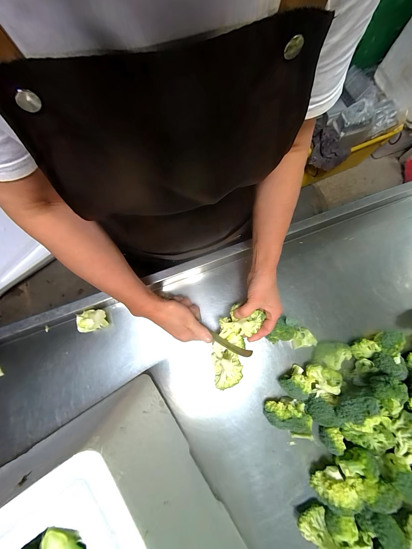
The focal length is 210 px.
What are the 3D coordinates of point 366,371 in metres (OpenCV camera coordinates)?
(0.310, 0.187, 0.412)

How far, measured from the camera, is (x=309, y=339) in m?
0.428

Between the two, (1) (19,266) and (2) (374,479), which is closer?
(2) (374,479)

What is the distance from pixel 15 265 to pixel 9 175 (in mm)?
1236

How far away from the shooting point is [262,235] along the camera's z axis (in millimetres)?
378

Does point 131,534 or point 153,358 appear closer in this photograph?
point 131,534

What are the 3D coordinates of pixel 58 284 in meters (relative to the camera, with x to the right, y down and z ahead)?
(-0.853, 0.060, 1.236)

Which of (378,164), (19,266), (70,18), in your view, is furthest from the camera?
(378,164)

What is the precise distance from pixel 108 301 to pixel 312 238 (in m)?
0.496

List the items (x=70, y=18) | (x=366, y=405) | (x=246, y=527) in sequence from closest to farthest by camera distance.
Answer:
1. (x=70, y=18)
2. (x=366, y=405)
3. (x=246, y=527)

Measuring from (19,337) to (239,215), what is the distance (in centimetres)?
51.2

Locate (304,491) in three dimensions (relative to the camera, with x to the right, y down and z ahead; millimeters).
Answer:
(184, 406, 401)

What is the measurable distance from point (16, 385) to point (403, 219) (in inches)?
37.54

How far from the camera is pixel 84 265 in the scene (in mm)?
300

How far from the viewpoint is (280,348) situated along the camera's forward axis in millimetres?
448

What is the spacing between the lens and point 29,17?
0.395ft

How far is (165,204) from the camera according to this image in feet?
0.777

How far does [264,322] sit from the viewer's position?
39.9 cm

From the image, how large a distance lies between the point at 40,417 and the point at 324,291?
2.056 ft

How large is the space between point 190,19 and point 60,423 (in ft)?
1.908

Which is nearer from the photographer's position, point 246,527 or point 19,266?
point 246,527

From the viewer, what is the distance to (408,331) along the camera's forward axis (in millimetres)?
474

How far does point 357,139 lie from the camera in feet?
3.714
